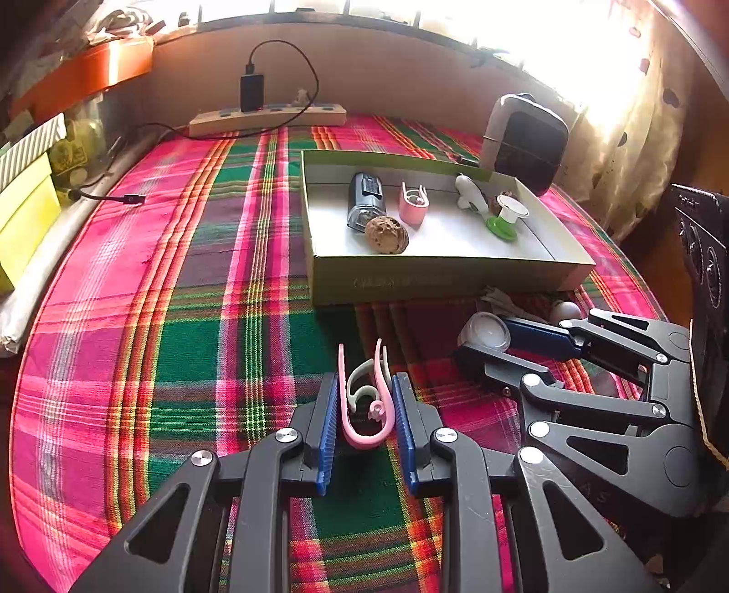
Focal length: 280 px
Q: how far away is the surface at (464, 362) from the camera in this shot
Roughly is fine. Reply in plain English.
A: It's 0.14 m away.
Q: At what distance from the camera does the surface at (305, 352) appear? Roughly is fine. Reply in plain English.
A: Its depth is about 0.14 m.
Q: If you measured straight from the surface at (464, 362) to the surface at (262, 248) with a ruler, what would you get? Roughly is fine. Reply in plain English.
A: My estimate is 0.15 m.
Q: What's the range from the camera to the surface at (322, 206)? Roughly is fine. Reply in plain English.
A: Estimated at 0.21 m.
